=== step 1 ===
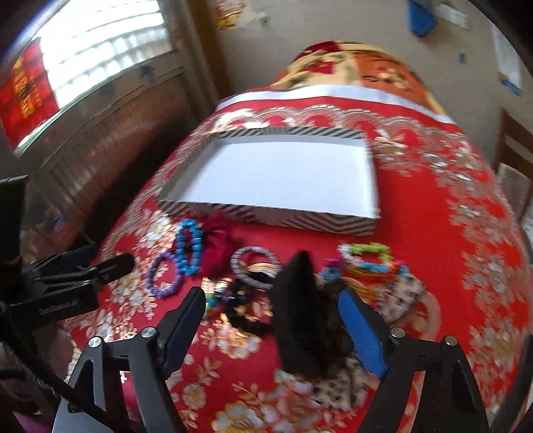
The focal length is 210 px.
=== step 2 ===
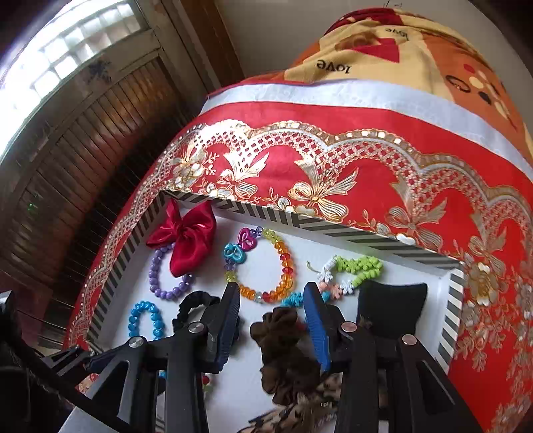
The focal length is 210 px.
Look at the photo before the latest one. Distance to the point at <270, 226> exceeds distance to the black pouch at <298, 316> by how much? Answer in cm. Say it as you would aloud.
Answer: Eleven centimetres.
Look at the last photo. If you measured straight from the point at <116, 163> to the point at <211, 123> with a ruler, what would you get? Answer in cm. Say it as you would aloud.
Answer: Twenty-seven centimetres.
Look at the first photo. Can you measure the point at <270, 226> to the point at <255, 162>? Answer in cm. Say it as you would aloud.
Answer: Sixteen centimetres.
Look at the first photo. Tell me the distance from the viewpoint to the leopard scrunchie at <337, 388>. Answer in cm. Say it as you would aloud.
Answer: Twelve centimetres.
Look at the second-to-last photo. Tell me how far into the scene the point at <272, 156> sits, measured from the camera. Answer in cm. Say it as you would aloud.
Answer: Thirty-seven centimetres.
